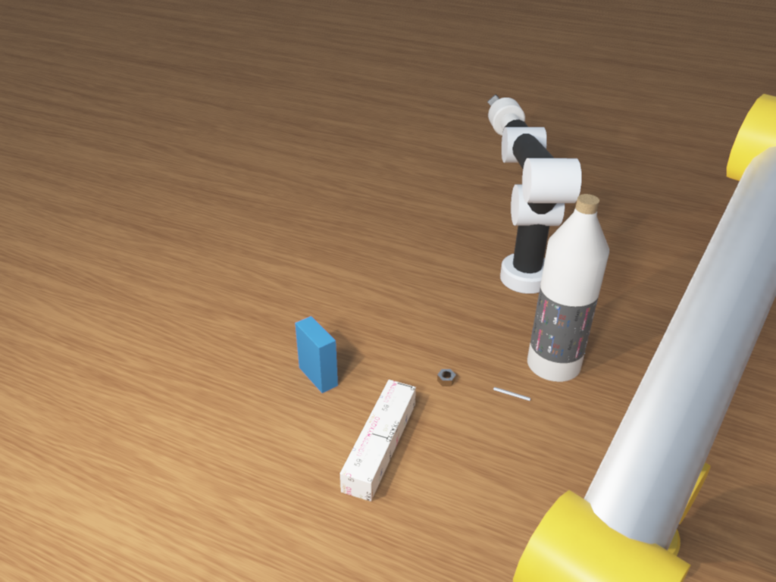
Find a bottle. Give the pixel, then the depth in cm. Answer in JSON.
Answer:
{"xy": [568, 293], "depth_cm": 101.4}

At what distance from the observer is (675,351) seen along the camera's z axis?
48.6 centimetres

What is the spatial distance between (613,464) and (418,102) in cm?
173.4

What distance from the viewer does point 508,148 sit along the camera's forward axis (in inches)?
55.83

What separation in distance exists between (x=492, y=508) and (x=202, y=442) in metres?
0.42

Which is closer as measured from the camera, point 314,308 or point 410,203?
point 314,308

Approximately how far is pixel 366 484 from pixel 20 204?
44.03 inches

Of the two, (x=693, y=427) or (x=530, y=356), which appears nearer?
(x=693, y=427)

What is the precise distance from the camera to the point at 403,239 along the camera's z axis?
1454mm

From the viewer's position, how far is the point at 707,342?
0.48 meters

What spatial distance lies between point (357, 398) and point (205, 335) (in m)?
0.31

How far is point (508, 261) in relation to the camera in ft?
4.37

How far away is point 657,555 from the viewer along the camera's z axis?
0.41 meters

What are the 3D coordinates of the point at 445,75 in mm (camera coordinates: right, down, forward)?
(185, -698, 2238)

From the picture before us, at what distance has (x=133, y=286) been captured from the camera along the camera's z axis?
1.31 meters

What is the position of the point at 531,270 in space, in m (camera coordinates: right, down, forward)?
(0.269, -0.038, 1.294)

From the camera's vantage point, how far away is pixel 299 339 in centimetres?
108.7

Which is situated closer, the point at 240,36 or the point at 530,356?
the point at 530,356
